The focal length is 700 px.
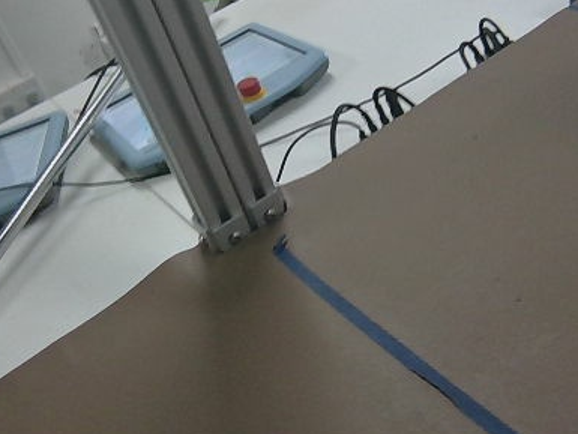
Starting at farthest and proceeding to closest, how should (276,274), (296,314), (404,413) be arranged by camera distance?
(276,274)
(296,314)
(404,413)

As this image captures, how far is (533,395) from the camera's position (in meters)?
0.37

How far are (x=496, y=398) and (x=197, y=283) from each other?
0.752 ft

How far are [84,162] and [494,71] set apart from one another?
56.0cm

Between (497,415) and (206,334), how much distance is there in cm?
19.5

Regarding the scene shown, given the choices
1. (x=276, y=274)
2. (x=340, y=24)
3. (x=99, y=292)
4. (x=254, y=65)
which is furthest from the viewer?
(x=340, y=24)

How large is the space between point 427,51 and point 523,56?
27.4 centimetres

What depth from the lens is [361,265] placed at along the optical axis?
0.48 m

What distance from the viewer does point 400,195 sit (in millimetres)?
525

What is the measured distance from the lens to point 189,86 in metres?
0.46

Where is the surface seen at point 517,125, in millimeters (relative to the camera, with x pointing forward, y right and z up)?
(550, 182, 73)

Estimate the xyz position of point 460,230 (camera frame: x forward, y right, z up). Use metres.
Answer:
(0.478, 0.117, -0.009)

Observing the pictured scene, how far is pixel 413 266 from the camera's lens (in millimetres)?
465

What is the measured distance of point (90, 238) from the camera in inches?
31.10

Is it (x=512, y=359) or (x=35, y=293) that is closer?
(x=512, y=359)

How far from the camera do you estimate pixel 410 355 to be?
411 mm

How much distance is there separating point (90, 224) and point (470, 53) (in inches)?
19.53

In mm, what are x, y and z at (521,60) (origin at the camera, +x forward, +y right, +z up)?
(622, 210, 141)

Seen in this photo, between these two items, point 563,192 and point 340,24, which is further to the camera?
point 340,24

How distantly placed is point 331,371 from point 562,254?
0.16 m

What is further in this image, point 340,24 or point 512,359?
point 340,24

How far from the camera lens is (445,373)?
1.295 feet

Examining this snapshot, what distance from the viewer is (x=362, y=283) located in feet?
1.53
